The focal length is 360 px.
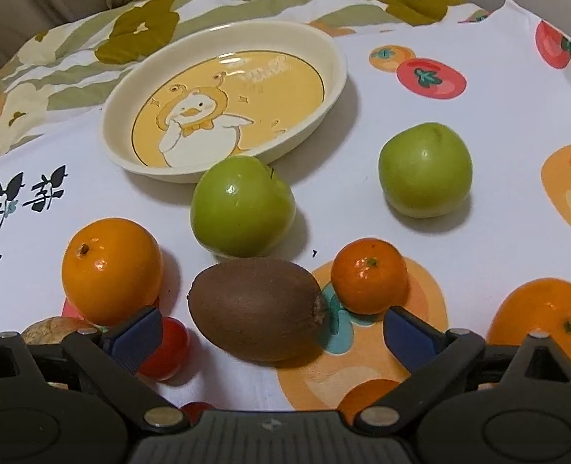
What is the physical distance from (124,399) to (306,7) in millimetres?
804

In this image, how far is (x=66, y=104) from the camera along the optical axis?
686 mm

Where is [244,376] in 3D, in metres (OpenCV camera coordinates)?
(-0.020, 0.072, 0.172)

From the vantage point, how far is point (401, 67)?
0.29 meters

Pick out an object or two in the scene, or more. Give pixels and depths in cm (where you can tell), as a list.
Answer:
- brown kiwi [257, 307]: 15.6 cm
- white cloth [362, 176]: 22.8 cm
- cream plate [328, 83]

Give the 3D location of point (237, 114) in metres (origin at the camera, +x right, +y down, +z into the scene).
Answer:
(-0.037, -0.091, 0.272)

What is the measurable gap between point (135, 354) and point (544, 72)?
380 mm

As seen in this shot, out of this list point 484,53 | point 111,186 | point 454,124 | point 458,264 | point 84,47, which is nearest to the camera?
point 458,264

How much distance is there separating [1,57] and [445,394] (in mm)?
1692

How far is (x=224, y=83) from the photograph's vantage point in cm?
30.0

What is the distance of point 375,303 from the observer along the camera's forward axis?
0.543 feet

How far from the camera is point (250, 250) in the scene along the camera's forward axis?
0.606ft

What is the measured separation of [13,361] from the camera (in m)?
0.07

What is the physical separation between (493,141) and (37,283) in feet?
1.14

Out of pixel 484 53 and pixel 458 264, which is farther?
pixel 484 53

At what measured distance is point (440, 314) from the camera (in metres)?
0.17

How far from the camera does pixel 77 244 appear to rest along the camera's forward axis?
17.4 centimetres

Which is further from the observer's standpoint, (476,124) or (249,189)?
(476,124)
